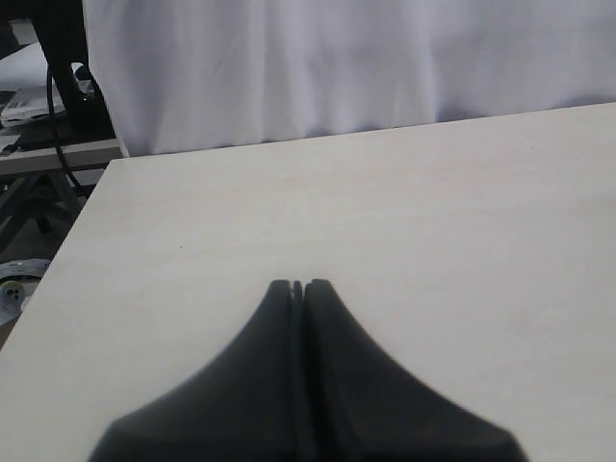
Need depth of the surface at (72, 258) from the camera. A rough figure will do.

Approx. 20in

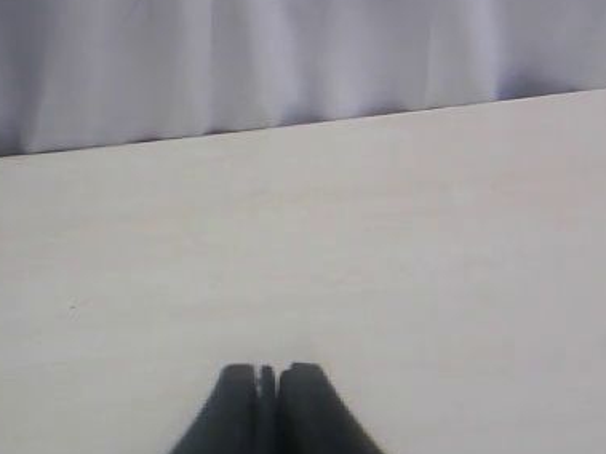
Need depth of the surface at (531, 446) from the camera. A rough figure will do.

Approx. 14in

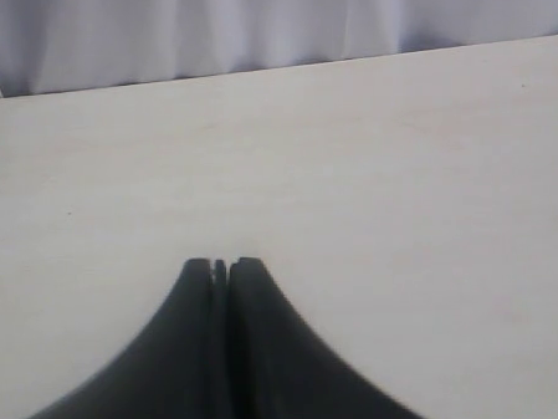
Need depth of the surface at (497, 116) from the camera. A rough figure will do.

Approx. 22in

